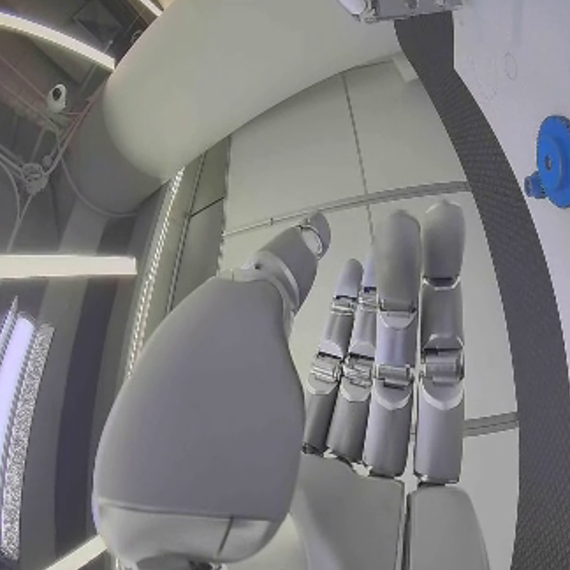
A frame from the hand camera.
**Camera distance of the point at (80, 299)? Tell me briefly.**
1.39 m from the camera.

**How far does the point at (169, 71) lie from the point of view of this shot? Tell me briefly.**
Looks like 1.00 m.

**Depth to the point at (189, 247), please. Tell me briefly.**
Roughly 2.03 m.

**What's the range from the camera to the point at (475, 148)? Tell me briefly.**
Maybe 0.29 m.

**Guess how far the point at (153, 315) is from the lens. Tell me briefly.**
I'd say 1.72 m.

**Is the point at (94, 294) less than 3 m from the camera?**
Yes

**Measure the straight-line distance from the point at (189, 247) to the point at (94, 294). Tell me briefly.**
0.87 m or so.

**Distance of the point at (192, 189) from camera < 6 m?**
Yes

